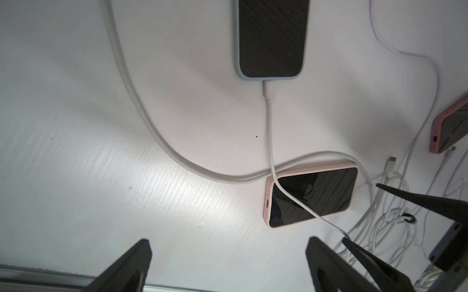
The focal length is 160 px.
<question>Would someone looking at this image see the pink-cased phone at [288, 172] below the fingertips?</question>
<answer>nope</answer>
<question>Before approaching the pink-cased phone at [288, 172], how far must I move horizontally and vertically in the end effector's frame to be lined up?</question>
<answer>right 7.5 centimeters; down 3.3 centimeters</answer>
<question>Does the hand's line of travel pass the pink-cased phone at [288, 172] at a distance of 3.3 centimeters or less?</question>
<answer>nope</answer>
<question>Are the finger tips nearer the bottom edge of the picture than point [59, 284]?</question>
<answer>nope</answer>
